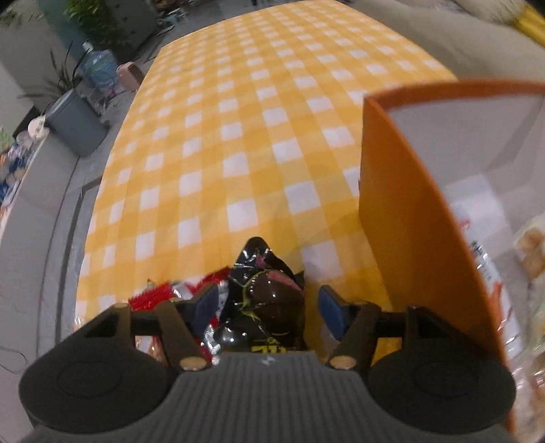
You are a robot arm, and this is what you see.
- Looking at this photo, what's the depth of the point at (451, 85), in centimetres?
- 9.4 centimetres
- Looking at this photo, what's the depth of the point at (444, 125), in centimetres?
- 11.5 centimetres
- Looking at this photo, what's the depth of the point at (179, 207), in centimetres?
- 24.3 centimetres
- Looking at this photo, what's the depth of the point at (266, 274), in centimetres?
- 12.0 centimetres
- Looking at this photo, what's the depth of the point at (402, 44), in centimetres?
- 30.9 centimetres
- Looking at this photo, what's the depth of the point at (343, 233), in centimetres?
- 18.9 centimetres
